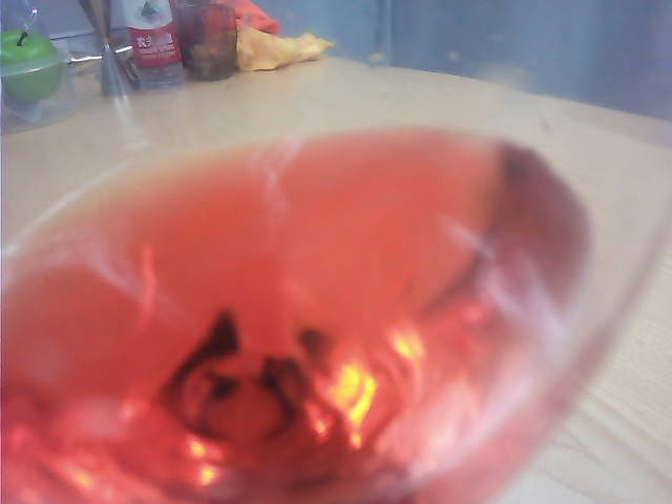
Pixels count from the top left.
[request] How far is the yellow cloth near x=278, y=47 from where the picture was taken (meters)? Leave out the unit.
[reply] 0.813
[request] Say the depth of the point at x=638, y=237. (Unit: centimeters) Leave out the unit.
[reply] 29.0
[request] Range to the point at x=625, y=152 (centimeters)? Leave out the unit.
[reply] 40.6
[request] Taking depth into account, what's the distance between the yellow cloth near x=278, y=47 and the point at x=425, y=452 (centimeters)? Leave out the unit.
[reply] 77.7
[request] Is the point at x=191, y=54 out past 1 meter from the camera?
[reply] No.
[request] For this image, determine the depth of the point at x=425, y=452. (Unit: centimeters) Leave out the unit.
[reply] 17.1
